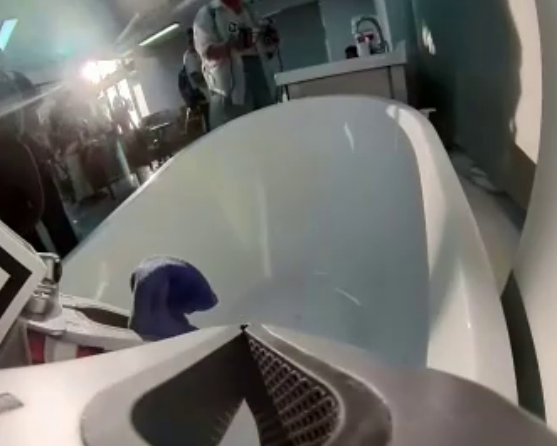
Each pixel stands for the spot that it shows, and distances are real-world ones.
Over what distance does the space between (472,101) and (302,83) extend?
0.601 metres

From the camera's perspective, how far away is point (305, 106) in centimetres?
81.5

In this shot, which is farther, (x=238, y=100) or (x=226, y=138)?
(x=238, y=100)

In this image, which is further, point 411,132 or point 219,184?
point 219,184

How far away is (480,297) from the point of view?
0.187m

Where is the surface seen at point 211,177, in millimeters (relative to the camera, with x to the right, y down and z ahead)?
(-206, -139, 753)

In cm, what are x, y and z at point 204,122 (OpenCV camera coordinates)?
(-83.9, -116.0, 269.4)

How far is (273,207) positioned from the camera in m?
0.834

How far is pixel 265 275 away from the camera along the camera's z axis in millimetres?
869

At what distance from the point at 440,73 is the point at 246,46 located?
98.2 cm

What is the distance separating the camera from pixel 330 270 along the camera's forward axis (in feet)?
2.717

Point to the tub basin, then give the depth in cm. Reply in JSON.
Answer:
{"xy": [337, 196], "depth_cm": 77.0}

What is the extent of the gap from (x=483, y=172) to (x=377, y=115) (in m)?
0.330

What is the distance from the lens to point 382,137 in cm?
63.8

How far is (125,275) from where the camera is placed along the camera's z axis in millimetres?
498

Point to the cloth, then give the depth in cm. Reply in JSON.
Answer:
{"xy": [167, 292], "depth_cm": 19.5}

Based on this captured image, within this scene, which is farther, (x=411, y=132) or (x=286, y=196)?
(x=286, y=196)

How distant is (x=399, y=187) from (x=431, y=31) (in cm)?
80.5

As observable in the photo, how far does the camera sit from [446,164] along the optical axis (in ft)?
1.217
